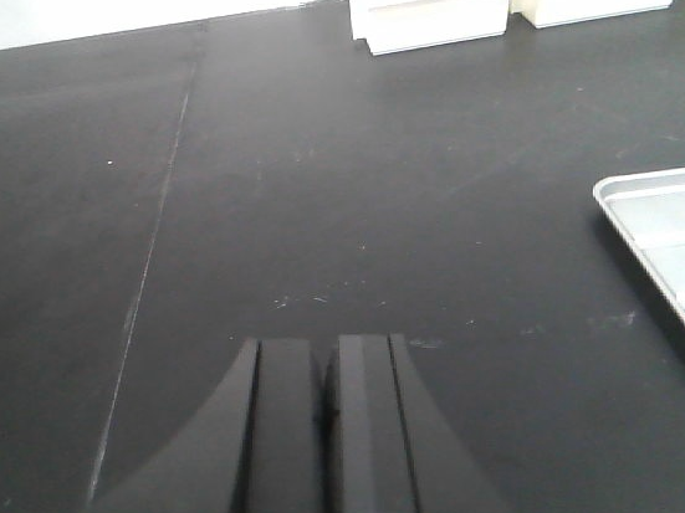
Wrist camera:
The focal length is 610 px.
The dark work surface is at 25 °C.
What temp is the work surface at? 25 °C
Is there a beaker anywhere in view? No, there's no beaker in view.
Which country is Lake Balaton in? Hungary
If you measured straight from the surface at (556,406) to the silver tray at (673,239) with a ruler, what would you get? Around 0.128 metres.
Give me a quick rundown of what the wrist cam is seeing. The view is mostly a dark, scuffed flat surface with a pale line running along the left side. A shallow metallic-looking tray is cut off at the right edge, and parts of two white objects show at the top. Dark gripper fingers come up from the bottom centre.
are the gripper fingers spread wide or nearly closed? Nearly closed
